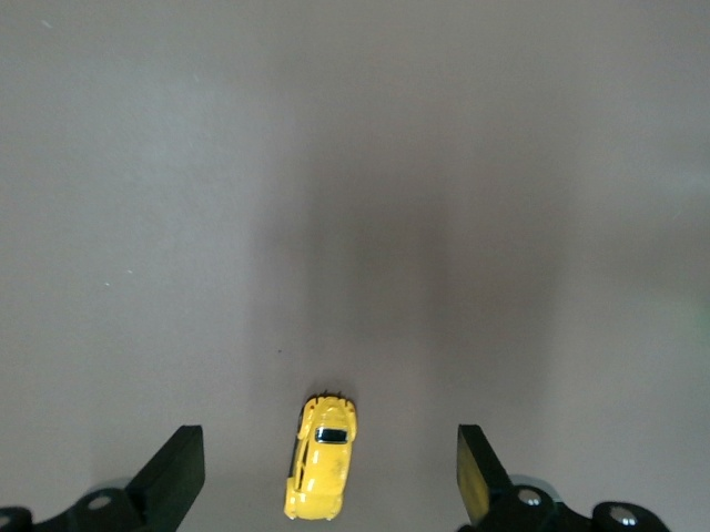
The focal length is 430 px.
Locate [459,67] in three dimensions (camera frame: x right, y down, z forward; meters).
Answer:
(0.077, -0.155, 0.324)

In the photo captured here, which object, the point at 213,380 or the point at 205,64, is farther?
the point at 213,380

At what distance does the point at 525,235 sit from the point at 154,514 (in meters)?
0.326

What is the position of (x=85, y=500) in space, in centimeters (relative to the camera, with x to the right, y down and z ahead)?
(-6.7, 5.6, 10.4)

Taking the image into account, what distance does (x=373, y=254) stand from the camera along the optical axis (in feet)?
1.094

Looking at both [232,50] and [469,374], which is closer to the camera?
[232,50]

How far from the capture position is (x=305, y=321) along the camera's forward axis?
33.1 centimetres

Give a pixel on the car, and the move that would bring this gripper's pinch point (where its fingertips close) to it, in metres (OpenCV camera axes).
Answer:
(323, 457), offset (-0.016, 0.078, 0.158)

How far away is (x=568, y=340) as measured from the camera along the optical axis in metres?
0.384

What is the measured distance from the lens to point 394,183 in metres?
0.328

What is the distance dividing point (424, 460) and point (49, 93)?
0.391m

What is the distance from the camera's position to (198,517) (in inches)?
13.32

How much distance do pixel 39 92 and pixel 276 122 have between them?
5.84 inches

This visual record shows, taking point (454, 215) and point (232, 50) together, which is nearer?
point (232, 50)

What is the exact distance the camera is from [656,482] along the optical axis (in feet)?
1.425

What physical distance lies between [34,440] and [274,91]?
30.0 cm

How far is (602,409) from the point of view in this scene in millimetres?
405

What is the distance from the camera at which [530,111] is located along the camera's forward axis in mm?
342
